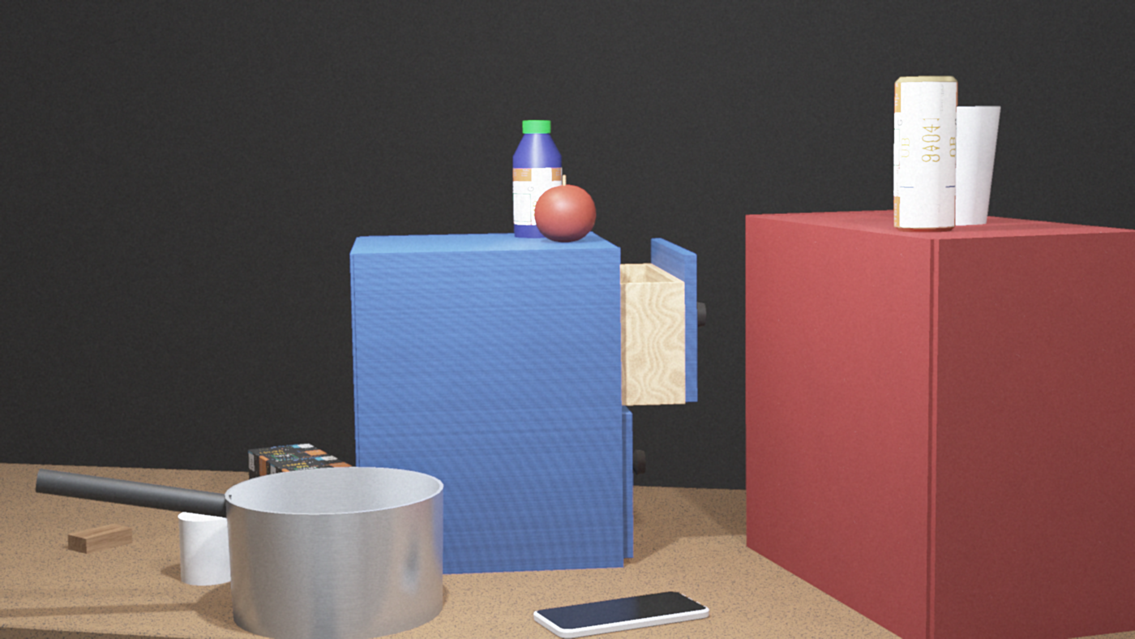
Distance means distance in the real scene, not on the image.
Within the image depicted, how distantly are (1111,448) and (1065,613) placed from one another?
14.8 centimetres

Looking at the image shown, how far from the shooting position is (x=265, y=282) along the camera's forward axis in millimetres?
4390

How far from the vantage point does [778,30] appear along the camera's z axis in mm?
4201

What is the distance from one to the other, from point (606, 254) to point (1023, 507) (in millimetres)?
479

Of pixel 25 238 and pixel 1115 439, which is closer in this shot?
pixel 1115 439

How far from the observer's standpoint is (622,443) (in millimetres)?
1706

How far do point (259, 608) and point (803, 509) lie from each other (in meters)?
0.531

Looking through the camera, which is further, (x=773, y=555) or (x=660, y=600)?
(x=773, y=555)

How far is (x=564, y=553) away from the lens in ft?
5.591

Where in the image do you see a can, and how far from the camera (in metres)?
(925, 154), 1.454 metres

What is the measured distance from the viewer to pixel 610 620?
150.3 cm

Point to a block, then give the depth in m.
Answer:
(100,538), 1.808 m

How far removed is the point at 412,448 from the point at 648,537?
309 mm

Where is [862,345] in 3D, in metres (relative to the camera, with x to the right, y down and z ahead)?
(0.264, 0.024, 1.511)

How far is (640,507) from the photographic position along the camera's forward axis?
1977 mm

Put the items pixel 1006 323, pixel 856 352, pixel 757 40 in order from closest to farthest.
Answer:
pixel 1006 323 → pixel 856 352 → pixel 757 40

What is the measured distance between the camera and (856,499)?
153.7 cm

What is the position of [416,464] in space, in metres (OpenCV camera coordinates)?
(-0.150, 0.144, 1.679)

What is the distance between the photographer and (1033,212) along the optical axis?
13.777ft
